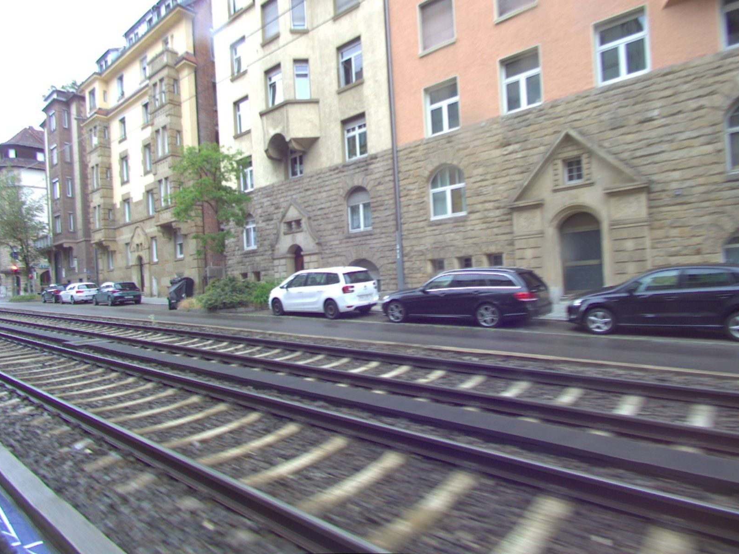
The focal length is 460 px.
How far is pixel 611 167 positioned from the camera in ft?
45.7

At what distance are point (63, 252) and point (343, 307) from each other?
4297 cm

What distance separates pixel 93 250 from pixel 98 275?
165 inches

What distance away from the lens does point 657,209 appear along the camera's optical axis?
13.3 m

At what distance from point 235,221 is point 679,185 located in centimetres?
1764

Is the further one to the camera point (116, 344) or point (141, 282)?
point (141, 282)

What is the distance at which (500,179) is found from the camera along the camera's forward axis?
16259 mm

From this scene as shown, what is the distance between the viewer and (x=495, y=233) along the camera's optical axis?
16487mm

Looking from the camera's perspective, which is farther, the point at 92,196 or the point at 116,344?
the point at 92,196

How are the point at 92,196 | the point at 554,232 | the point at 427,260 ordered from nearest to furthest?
the point at 554,232 < the point at 427,260 < the point at 92,196

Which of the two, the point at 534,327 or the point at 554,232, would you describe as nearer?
the point at 534,327

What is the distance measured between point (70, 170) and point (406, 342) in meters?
47.1

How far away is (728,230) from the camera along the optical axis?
12351mm

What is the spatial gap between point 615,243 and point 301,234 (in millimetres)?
13979

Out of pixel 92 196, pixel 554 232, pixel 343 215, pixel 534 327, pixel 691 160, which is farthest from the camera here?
pixel 92 196

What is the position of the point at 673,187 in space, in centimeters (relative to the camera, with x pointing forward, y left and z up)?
(1308, -854, 244)

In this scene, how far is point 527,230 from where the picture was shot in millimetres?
15457

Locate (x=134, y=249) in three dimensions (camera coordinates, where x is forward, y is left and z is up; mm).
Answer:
(35186, 18121, 2044)

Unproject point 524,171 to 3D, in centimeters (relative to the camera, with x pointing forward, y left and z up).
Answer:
(1571, -526, 346)

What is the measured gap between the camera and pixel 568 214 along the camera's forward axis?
15387mm

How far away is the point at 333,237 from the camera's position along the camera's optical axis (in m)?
21.6

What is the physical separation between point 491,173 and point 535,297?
6.64 meters

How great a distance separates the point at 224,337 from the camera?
11.1 meters
